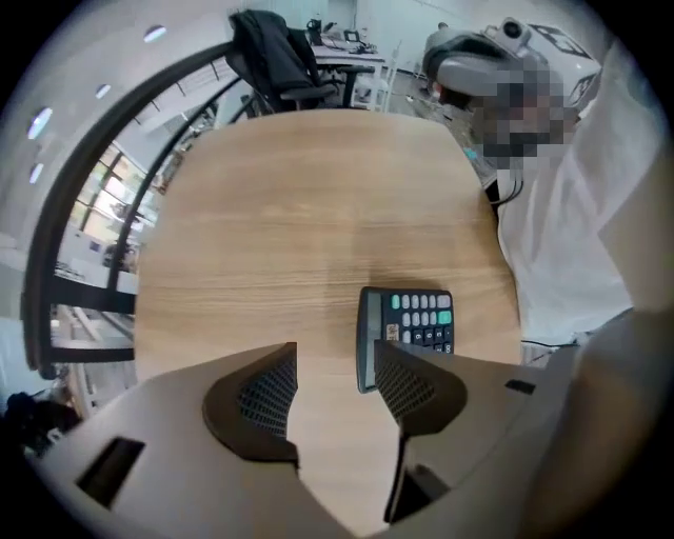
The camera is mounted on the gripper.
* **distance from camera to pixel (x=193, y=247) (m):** 0.251
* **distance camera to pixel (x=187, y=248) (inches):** 9.8
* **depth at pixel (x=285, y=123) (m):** 0.322
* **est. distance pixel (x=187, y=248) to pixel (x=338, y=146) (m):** 0.381
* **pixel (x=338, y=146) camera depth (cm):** 29.8
